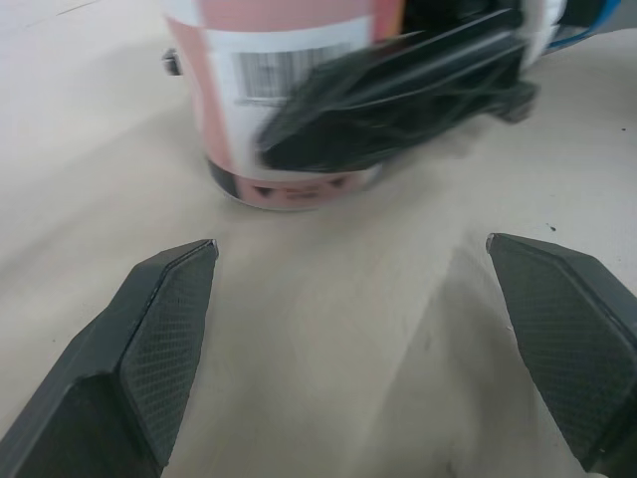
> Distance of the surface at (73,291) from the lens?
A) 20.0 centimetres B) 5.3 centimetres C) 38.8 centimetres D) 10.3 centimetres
D) 10.3 centimetres
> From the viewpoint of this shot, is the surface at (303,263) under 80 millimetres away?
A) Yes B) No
B) No
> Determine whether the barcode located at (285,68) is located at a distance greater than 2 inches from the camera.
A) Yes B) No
A) Yes
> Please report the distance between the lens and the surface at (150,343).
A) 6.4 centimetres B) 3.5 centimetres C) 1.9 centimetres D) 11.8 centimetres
A) 6.4 centimetres
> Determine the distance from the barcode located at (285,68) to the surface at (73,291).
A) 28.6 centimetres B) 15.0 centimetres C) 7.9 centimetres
C) 7.9 centimetres
